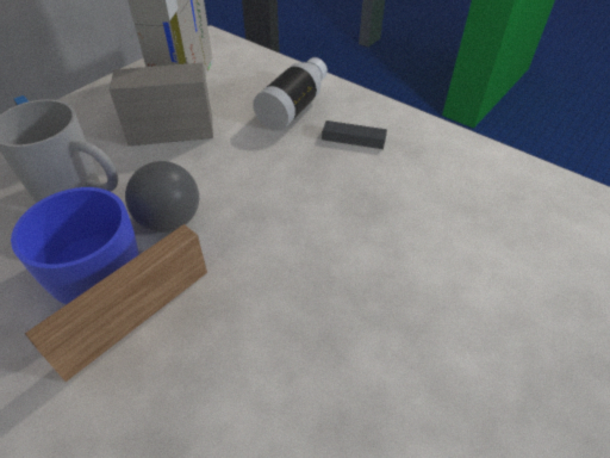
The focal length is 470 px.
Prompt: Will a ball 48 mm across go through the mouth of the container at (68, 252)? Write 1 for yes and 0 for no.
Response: 1

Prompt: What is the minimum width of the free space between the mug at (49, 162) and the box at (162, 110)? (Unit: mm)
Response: 51

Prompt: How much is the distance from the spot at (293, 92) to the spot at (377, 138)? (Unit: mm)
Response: 111

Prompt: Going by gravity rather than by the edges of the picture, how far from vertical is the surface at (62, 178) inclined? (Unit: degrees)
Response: 3

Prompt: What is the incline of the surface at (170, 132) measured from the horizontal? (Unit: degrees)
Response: 90

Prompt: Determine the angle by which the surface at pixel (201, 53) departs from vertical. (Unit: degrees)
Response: 0

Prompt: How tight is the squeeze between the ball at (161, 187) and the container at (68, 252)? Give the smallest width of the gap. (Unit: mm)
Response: 6

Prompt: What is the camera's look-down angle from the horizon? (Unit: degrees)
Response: 48

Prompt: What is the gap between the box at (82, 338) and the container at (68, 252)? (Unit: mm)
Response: 18

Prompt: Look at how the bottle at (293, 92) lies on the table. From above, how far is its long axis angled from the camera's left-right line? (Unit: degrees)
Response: 60

